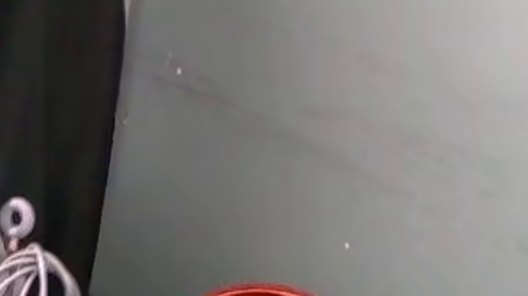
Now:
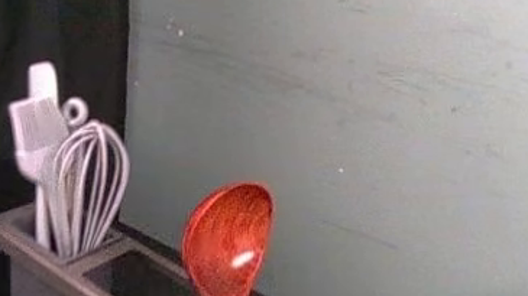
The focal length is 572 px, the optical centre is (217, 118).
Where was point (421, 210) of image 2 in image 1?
out of view
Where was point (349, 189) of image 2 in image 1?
[355, 268]
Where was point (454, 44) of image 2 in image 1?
[492, 119]
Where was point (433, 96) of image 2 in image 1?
[461, 175]
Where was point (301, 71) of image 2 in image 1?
[311, 130]
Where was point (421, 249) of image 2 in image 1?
out of view
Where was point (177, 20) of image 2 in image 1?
[176, 58]
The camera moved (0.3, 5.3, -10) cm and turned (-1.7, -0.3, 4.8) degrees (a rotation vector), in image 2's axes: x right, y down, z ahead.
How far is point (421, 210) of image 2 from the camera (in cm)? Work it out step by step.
In image 1: out of view, so can't triangulate
Depth: about 79.7 cm
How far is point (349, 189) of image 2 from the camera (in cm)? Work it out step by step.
In image 1: (355, 268)
Lens distortion: small
Corrected for the turn = (355, 268) rotated by (1.7, 0.3, -4.8) degrees = (368, 238)
Shift in y = 238 - 189 = 49 px
Pixels from centre = 238 - 118 = 120 px
Depth = (focal length * move down - pixels from centre * move ahead) / shift = (572 * 5.3 - 120 * (-10)) / 49 = (3031.6 - (-1200)) / 49 = 4231.6 / 49 = 86.4 cm
